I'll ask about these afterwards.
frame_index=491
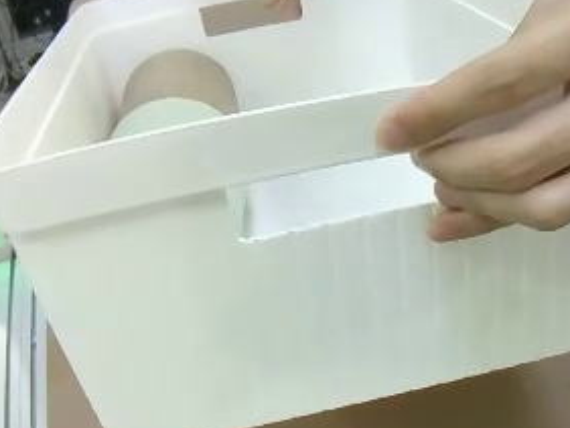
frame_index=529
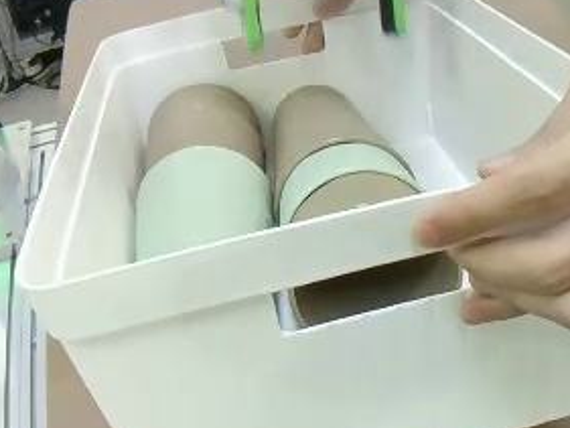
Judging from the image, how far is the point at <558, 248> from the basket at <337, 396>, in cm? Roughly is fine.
13 cm
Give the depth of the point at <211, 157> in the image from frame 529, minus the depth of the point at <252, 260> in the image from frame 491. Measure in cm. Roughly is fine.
14 cm
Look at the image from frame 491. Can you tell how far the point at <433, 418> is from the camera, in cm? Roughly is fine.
50 cm
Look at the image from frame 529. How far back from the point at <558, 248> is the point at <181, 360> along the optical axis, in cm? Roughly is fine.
7 cm
